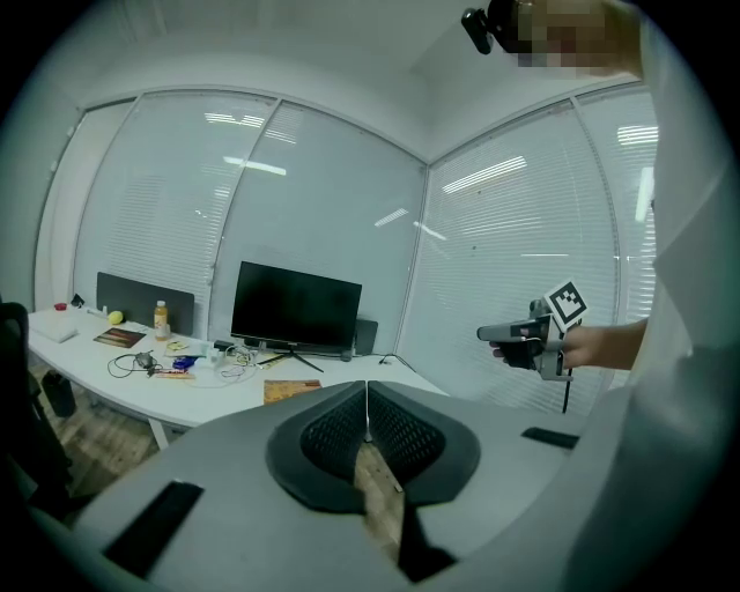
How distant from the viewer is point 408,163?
1216mm

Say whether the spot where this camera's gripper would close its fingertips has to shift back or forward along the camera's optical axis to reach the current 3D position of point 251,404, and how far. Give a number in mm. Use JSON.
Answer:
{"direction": "forward", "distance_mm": 345}

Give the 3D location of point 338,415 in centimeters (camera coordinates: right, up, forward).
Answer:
(-1.6, -6.2, 7.9)

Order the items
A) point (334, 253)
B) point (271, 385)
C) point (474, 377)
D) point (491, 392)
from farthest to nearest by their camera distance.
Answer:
point (334, 253) > point (474, 377) > point (491, 392) > point (271, 385)

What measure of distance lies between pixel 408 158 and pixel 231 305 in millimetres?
1658

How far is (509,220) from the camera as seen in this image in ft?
2.27

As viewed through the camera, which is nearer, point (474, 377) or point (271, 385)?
point (271, 385)

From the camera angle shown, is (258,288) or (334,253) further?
(334,253)

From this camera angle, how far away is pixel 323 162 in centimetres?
93.4

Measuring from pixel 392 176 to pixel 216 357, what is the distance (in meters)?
1.53

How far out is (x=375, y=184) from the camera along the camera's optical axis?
3.624ft

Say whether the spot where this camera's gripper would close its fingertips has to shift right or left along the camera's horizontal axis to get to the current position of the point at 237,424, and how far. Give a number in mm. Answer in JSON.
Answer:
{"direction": "left", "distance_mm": 60}

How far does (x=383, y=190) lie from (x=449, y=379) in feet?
4.28

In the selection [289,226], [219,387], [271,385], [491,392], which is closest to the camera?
[219,387]

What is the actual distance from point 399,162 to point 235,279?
1.42 meters

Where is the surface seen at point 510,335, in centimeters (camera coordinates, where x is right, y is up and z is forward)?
(24.1, -6.8, 24.8)

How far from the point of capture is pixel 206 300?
2.380 ft

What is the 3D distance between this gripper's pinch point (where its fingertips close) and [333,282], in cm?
79.2

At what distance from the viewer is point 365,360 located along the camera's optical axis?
1.09 metres

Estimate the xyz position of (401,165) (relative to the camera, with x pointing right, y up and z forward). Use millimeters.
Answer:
(256, 1041, 1187)

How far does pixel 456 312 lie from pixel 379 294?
0.51 m

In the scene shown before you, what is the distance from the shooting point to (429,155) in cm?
125.1

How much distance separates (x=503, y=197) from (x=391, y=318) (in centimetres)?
103.7

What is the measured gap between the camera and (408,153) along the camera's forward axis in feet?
3.97

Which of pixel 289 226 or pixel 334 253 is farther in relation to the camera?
pixel 334 253

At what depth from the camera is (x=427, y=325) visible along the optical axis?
1.10 meters

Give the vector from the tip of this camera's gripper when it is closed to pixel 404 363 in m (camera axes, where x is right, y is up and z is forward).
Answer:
(0.230, -0.411, 1.037)
